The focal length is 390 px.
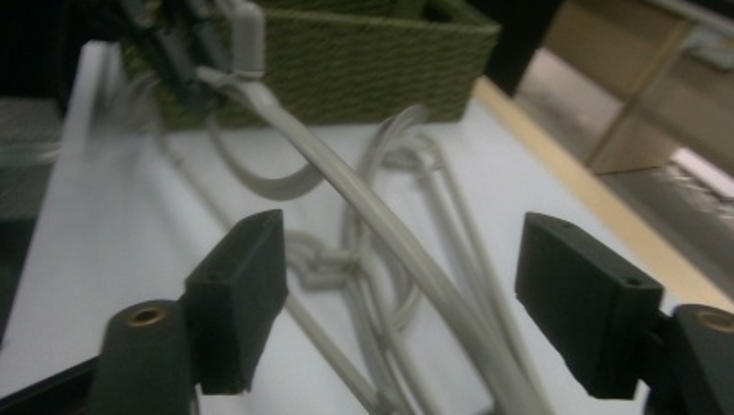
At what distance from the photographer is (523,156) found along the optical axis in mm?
480

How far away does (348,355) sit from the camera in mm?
255

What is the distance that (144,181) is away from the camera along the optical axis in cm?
33.2

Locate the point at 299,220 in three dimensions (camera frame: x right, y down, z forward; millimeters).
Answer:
(-57, 11, 333)

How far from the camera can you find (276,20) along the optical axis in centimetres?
34.9

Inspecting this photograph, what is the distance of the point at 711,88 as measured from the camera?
128.8cm

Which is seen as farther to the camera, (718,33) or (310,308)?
(718,33)

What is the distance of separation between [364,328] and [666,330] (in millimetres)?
219

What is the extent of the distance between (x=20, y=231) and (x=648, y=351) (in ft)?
1.688

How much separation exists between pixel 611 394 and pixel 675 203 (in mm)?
2117

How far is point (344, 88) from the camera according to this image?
1.380 ft

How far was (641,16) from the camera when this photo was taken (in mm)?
1452

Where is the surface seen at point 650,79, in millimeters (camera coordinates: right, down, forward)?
(1056, -477, 1442)

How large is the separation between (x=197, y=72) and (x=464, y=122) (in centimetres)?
38.4

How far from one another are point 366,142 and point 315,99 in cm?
7.2

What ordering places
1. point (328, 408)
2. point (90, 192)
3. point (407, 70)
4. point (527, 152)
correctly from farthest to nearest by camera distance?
point (527, 152) > point (407, 70) > point (90, 192) > point (328, 408)

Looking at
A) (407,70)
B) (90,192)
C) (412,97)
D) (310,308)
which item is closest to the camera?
(310,308)

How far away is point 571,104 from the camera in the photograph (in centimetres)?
202.7

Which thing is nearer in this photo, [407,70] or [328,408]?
[328,408]

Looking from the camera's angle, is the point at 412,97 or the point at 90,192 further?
the point at 412,97

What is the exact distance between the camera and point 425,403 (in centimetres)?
23.7

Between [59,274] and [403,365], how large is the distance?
0.772ft

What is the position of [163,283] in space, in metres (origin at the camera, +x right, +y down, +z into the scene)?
(-0.140, 0.053, 0.267)
